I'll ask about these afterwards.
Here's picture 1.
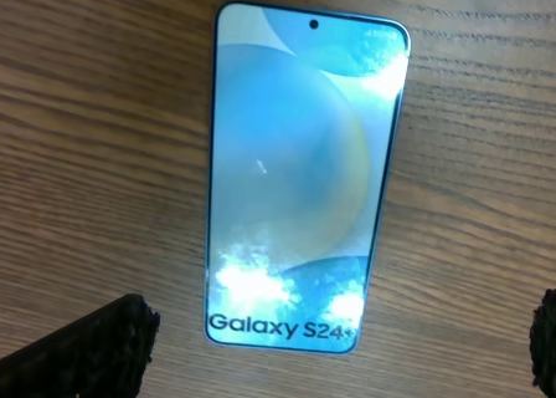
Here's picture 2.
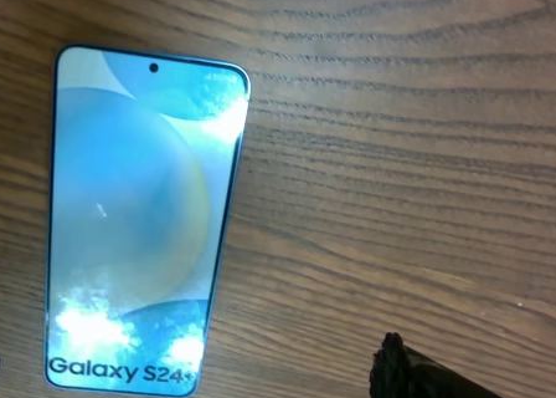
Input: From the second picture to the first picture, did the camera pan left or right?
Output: left
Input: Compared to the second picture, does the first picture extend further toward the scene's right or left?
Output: left
